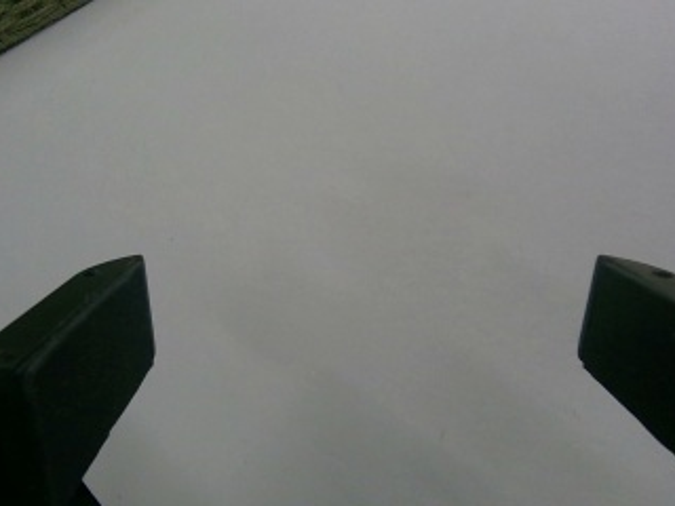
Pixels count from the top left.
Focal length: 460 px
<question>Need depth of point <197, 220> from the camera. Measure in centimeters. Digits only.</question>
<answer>23.4</answer>
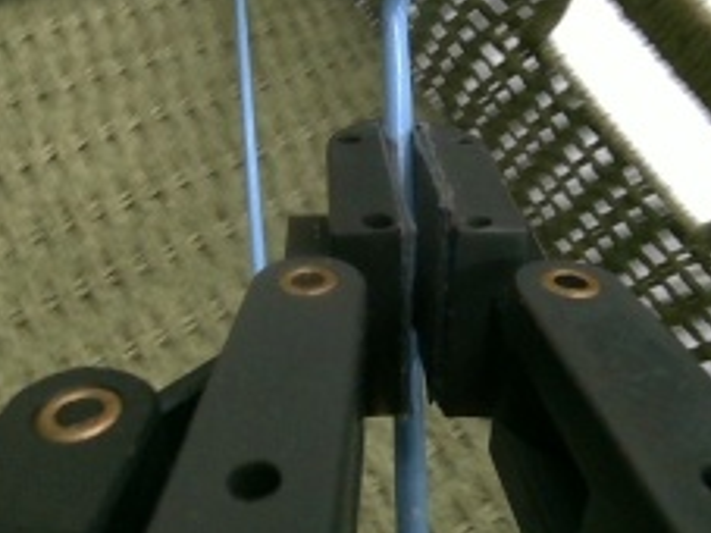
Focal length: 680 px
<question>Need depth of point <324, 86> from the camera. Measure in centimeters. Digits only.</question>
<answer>27.1</answer>
